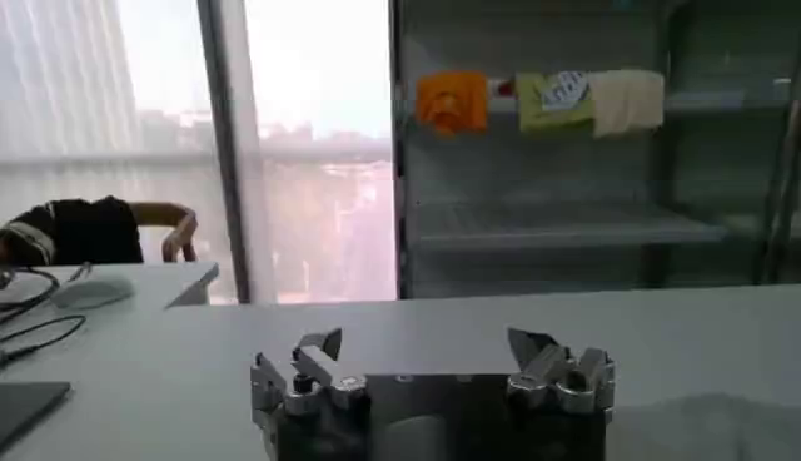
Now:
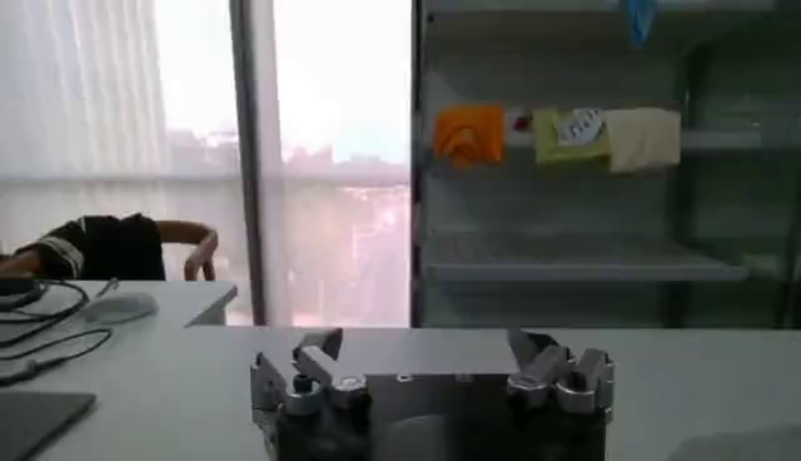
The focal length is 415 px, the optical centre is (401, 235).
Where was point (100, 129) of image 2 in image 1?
[63, 110]
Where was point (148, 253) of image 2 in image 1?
[123, 236]
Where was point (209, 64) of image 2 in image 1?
[176, 37]
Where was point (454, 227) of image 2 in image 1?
[439, 199]
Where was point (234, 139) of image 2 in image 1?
[208, 118]
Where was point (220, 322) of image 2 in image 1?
[202, 302]
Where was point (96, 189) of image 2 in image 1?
[65, 173]
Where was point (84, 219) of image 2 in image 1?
[52, 204]
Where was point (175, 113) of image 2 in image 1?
[143, 93]
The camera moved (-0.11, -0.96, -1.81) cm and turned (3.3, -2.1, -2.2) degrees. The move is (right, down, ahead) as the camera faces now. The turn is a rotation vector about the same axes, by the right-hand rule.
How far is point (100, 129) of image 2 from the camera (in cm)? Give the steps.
Match in image 1: (63, 110)
Lens distortion: small
Without the rotation = (63, 110) rotated by (-3.3, 2.1, 2.2) degrees = (97, 127)
Parallax in x = 97 − 100 = -3 px, too small to triangulate
Depth ≈ 180.6 cm
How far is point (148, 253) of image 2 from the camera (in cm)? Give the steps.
Match in image 1: (123, 236)
Lens distortion: small
Without the rotation = (123, 236) rotated by (-3.3, 2.1, 2.2) degrees = (144, 249)
Parallax in x = 144 − 148 = -4 px, too small to triangulate
Depth ≈ 160.6 cm
